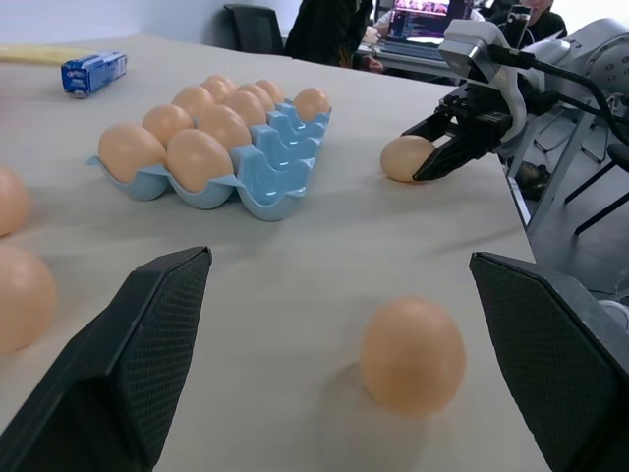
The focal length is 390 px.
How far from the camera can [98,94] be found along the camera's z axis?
467 mm

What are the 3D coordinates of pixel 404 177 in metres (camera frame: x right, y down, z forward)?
(0.078, -0.050, 0.324)

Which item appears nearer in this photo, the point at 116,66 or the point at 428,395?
the point at 428,395

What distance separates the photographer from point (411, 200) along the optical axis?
0.302 m

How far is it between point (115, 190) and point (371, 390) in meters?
0.226

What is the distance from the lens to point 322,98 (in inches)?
16.06

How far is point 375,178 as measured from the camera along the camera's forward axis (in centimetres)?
33.1

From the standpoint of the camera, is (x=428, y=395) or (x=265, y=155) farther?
(x=265, y=155)

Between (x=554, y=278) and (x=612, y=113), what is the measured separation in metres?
0.337

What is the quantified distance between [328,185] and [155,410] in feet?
0.837

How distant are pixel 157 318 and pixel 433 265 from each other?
18.8 centimetres

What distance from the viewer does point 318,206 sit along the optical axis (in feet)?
0.907

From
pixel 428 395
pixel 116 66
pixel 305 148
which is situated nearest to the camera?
pixel 428 395

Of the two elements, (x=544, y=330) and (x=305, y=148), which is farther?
(x=305, y=148)

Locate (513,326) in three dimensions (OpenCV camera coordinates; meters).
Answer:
(0.043, 0.019, 0.081)

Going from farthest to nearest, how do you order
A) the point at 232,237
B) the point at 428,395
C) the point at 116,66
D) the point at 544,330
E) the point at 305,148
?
the point at 116,66
the point at 305,148
the point at 232,237
the point at 428,395
the point at 544,330

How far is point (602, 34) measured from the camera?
32.5 cm

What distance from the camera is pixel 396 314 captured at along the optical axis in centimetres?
14.4

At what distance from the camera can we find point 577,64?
13.00 inches

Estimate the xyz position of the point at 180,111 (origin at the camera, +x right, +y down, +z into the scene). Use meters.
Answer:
(-0.097, -0.093, 0.284)

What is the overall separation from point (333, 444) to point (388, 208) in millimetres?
185

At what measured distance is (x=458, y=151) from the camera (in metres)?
0.323

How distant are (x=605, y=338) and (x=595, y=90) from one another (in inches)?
13.09
